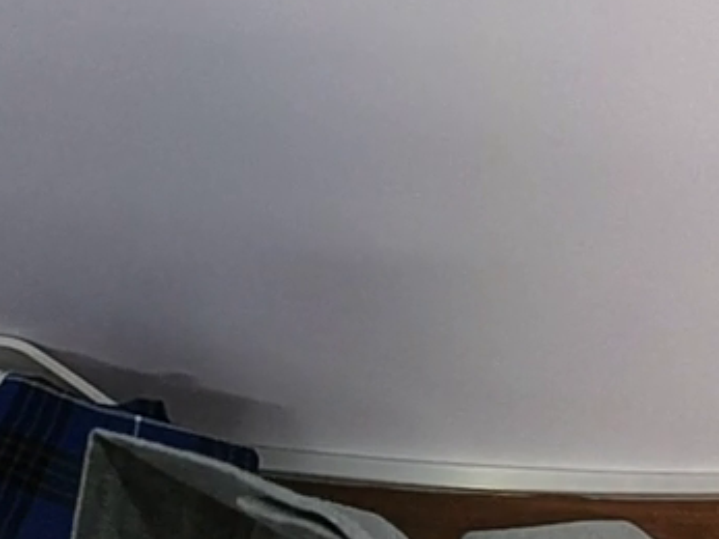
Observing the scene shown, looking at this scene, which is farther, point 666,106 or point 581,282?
point 581,282

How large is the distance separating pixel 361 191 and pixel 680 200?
185mm

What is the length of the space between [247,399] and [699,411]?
34.7cm

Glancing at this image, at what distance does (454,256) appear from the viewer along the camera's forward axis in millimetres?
409

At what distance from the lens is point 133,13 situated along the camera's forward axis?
0.32 m

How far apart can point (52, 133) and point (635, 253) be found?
35.0 cm

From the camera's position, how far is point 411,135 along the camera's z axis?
360 millimetres

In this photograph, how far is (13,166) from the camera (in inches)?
15.05

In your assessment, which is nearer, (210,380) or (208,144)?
(208,144)

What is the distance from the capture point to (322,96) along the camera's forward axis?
13.70 inches

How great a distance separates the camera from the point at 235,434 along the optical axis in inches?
20.82

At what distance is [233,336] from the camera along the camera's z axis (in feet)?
1.51

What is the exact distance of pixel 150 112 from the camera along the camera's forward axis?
358 mm

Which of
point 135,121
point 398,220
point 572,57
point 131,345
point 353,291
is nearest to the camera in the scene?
point 572,57

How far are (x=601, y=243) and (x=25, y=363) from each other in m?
0.40

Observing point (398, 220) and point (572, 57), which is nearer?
point (572, 57)

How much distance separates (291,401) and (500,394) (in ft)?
0.50

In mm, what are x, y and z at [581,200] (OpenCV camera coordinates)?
(125, -40, 378)

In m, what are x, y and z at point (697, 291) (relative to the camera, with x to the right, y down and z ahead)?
(0.218, 0.013, 0.415)

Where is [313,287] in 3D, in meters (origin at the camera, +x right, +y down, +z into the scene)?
(-0.028, 0.011, 0.430)

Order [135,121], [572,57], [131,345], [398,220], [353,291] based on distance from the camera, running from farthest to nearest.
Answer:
1. [131,345]
2. [353,291]
3. [398,220]
4. [135,121]
5. [572,57]

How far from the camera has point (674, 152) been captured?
1.161 feet

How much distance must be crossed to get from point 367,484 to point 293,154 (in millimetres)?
267
